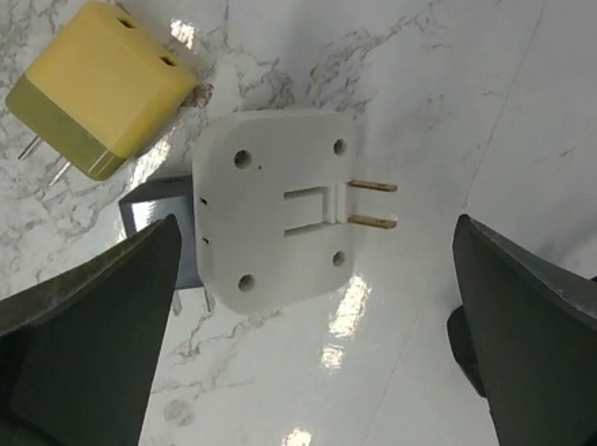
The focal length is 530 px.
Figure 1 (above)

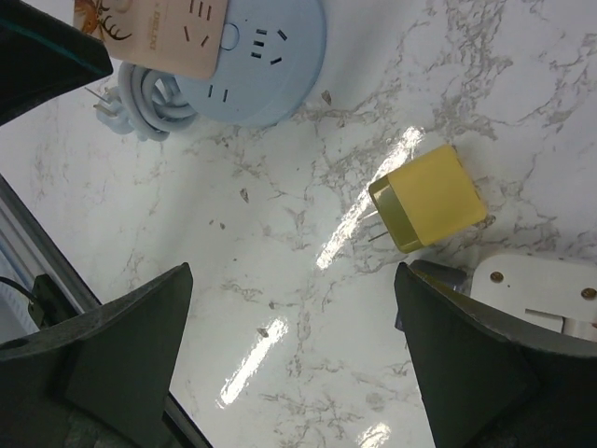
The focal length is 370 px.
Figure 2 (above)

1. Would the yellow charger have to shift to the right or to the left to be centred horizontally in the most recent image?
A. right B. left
B. left
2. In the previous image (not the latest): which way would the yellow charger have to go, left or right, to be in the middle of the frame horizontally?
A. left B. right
B. right
